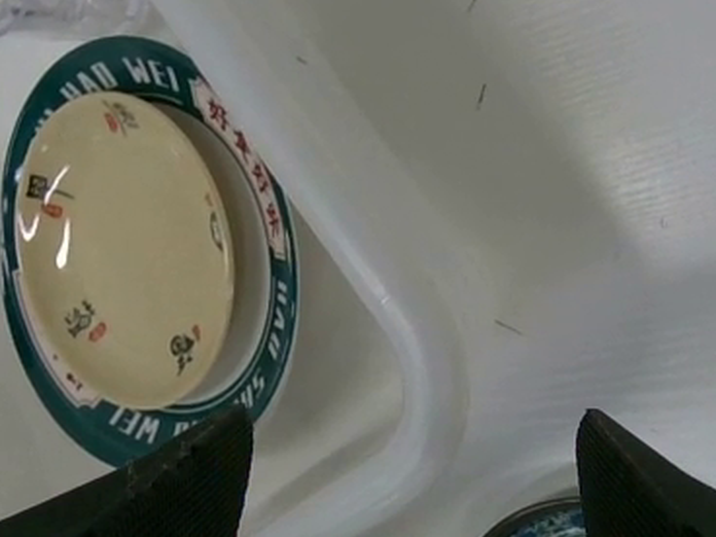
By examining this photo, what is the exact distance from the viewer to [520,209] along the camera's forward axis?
0.314m

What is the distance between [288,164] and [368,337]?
6.06 inches

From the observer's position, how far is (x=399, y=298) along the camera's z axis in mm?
210

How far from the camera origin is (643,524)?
91mm

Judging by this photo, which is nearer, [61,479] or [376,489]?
[376,489]

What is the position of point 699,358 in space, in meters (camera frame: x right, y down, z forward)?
(0.132, 0.035, 0.281)

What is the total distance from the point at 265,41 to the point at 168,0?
136 millimetres

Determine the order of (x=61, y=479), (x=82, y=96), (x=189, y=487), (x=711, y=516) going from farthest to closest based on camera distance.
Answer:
1. (x=61, y=479)
2. (x=82, y=96)
3. (x=189, y=487)
4. (x=711, y=516)

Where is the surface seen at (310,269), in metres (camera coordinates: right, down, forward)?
(-0.022, 0.001, 0.374)

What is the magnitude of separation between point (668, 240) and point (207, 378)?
220mm

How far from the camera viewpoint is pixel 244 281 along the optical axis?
0.350 meters

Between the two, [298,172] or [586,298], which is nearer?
[298,172]

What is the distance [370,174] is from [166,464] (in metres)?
0.250

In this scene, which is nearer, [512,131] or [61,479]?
[512,131]

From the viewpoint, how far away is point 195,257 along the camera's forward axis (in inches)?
14.35

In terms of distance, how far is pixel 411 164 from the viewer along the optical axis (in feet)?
1.113

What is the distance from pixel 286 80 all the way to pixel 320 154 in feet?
0.510

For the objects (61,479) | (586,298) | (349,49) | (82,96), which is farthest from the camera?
(61,479)

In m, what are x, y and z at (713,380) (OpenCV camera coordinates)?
(0.137, 0.043, 0.279)

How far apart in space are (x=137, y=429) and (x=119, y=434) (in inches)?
0.44

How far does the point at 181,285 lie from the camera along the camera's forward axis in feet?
1.228

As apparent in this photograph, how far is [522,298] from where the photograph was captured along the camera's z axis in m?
0.318

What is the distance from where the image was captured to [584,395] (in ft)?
1.010
